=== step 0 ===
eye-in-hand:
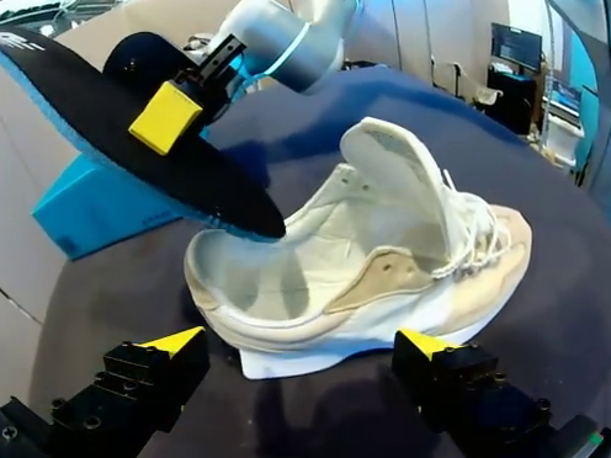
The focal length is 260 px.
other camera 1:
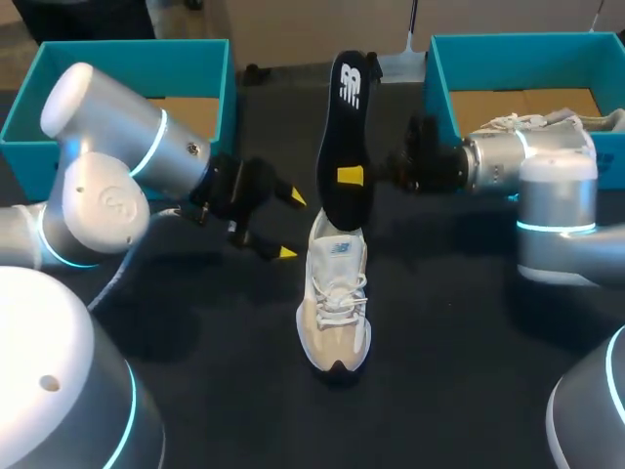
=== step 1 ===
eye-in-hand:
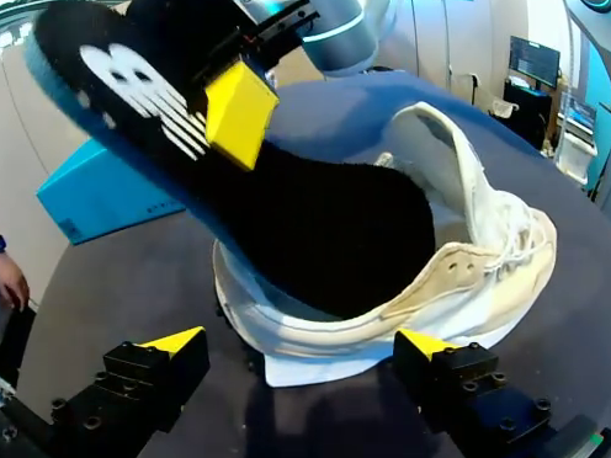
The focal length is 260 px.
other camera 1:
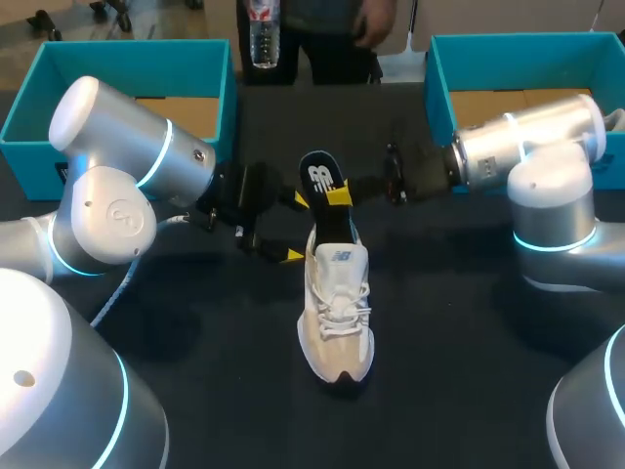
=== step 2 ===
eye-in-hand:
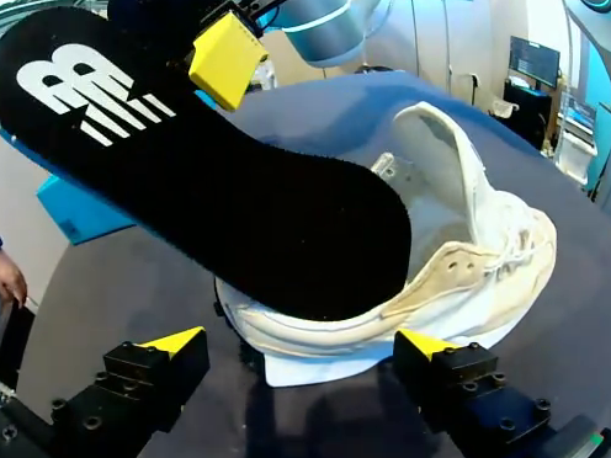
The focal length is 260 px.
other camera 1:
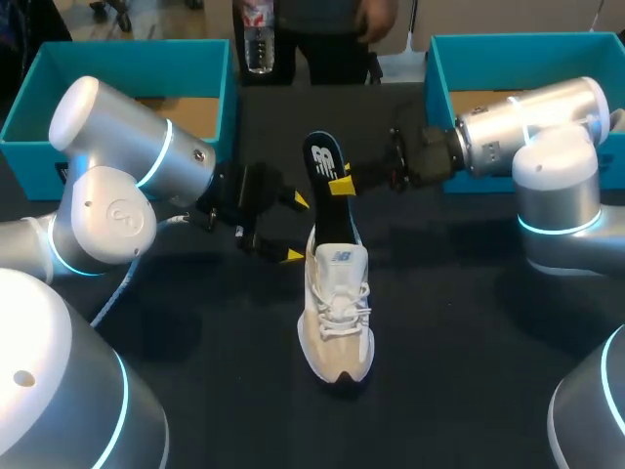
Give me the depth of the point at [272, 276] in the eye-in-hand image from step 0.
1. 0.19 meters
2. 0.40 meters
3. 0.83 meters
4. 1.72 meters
1
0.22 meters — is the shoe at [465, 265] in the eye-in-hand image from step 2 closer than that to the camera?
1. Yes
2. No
1
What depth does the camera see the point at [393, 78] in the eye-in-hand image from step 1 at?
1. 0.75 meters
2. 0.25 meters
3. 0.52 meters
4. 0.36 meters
1
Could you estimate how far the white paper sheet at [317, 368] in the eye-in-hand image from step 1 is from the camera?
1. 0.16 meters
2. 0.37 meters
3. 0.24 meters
1
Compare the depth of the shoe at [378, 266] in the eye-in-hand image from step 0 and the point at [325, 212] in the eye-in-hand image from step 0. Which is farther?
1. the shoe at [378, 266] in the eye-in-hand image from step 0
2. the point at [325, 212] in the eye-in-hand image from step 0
2
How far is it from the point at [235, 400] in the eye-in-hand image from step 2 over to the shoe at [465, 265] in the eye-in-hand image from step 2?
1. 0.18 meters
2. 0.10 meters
1
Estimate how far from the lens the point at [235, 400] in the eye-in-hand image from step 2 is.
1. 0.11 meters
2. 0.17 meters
2
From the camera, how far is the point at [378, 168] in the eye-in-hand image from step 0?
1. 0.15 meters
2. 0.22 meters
1
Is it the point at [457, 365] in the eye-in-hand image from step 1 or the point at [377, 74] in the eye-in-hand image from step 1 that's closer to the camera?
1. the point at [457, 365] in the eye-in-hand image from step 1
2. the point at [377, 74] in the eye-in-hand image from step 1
1
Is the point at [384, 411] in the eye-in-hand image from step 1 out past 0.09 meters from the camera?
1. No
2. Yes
2
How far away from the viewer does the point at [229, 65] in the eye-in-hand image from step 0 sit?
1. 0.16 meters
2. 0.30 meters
1
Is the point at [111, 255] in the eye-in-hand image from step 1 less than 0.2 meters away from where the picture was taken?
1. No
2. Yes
1
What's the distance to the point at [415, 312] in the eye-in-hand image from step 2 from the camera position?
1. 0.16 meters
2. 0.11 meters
2
